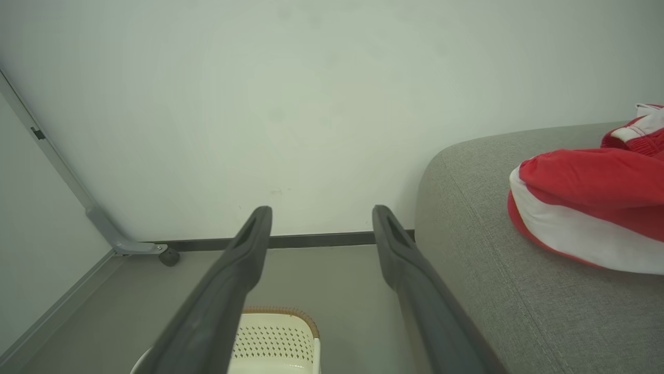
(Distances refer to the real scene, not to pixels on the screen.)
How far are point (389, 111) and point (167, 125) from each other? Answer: Roughly 52.8 cm.
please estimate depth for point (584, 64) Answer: I'd say 42.1 cm.
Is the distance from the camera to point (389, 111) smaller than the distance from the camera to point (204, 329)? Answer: No
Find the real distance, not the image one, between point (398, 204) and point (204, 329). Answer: 62.7 cm or so.
